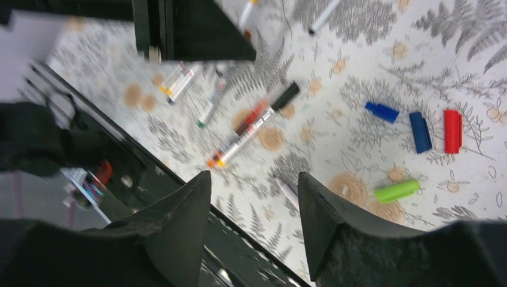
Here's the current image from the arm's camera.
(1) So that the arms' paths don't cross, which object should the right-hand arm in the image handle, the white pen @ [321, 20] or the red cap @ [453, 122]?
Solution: the red cap
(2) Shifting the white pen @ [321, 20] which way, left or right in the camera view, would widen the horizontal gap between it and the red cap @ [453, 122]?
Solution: left
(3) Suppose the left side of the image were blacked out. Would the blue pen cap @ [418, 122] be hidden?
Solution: no
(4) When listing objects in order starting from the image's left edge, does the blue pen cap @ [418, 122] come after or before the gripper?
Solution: after
